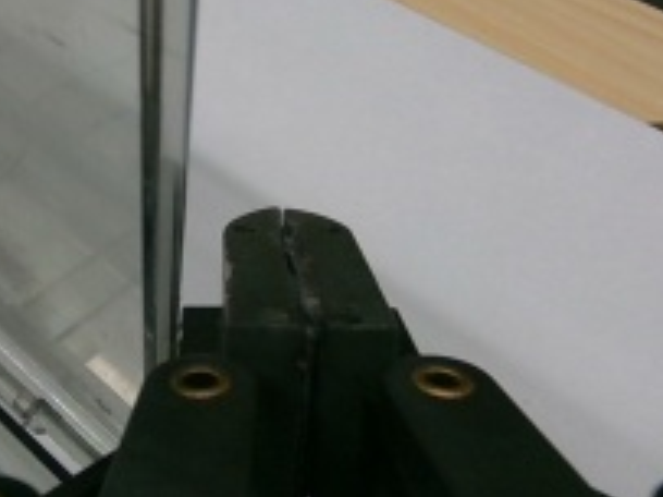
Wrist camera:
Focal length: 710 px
What depth would a depth sensor at the camera report for the spot at pixel (553, 99)? Tell me briefly.
=> About 257 mm from the camera.
Which has more distance from the camera: the spot at pixel (416, 371) or the spot at pixel (543, 152)? Answer in a sentence.
=> The spot at pixel (543, 152), it's more distant.
Is the spot at pixel (204, 328) at less than 40 mm from the camera? Reply YES or NO.
=> NO
How far does the spot at pixel (86, 495) lie from the point of view of this shot? Tell me briefly.
=> Close to 62 mm.
Compute the depth of the spot at pixel (638, 86) in camera coordinates. Answer in a sentence.
=> The depth is 303 mm.
